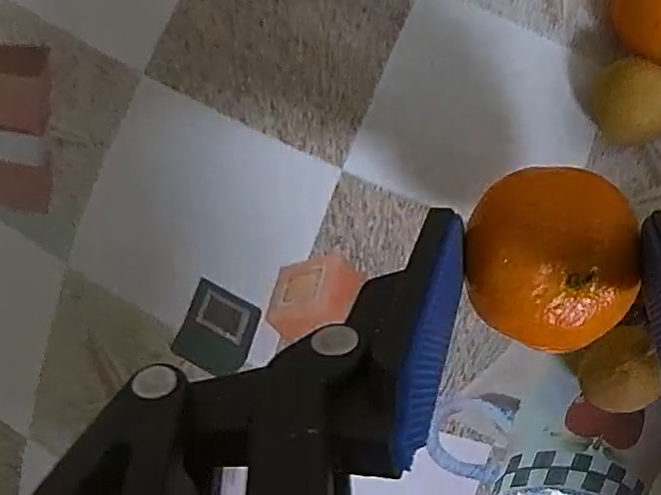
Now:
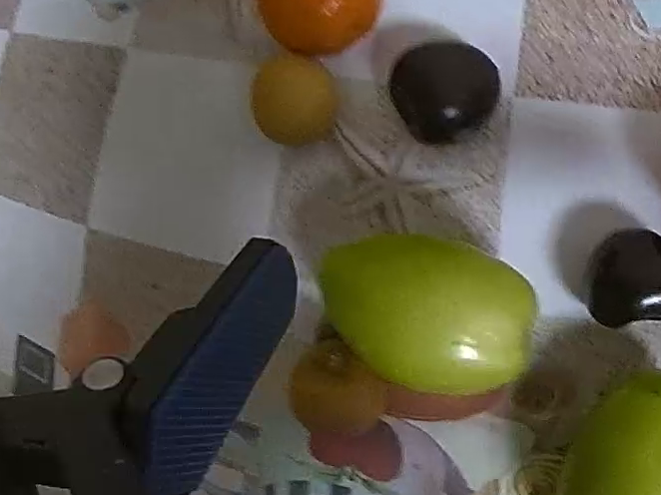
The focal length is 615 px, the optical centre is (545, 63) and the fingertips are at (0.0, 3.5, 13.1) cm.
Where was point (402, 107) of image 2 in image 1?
out of view
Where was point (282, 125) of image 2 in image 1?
[631, 123]
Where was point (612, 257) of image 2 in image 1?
out of view
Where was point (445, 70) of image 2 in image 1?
out of view
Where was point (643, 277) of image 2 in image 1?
out of view
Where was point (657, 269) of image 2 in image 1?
out of view
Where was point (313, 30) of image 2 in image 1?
out of view
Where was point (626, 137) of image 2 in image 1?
out of view
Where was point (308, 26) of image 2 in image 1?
out of view
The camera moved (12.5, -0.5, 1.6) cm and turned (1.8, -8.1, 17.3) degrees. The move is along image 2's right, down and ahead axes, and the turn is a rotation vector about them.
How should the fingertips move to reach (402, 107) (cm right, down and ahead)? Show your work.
Match in image 1: out of view, so can't triangulate
Estimated depth ≈ 15.8 cm
Right of the camera = (x - centre x) · depth / focal length = (402 - 545) · 15.8 / 615 = -3.7 cm
Down from the camera = (y - centre y) · depth / focal length = (107 - 63) · 15.8 / 615 = 1.1 cm
Offset = (right, down, depth) - fingertips = (-3.7, 1.1, 15.8) - (0.0, 3.5, 13.1) = (-3.7, -2.4, 2.7) cm
Between the fingers? no
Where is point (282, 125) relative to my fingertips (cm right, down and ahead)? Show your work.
Match in image 1: (631, 123)
Lens distortion: large, but it mostly cancels out here
With the camera's turn undone = (631, 123) rotated by (-1.8, 8.1, -17.3) degrees = (739, 102)
Shift in x = 739 - 282 = 457 px
Pixels from centre = 739 - 545 = 194 px
Depth = (focal length · move right - pixels from centre · move ahead) / shift = (615 · 12.5 - 194 · 1.6) / 457 = (7687.5 - 310.4) / 457 = 7377.1 / 457 = 16.1 cm
Right of the camera ≈ -7.4 cm
Down from the camera ≈ 1.7 cm
Offset = (right, down, depth) - fingertips = (-7.4, 1.7, 16.1) - (0.0, 3.5, 13.1) = (-7.4, -1.8, 3.0) cm
Between the fingers? no
